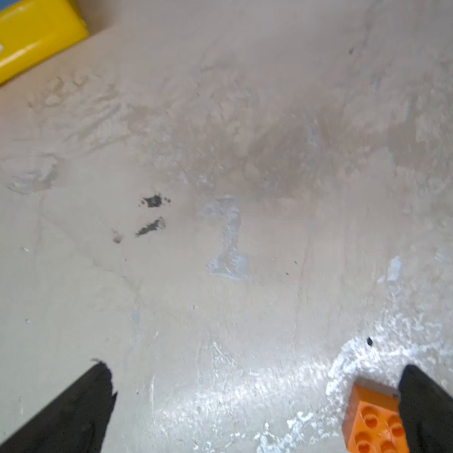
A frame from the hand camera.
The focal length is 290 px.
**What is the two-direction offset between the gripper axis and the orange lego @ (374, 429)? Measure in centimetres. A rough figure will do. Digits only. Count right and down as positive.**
7, 10

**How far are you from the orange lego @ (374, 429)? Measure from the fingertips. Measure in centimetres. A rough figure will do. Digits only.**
13

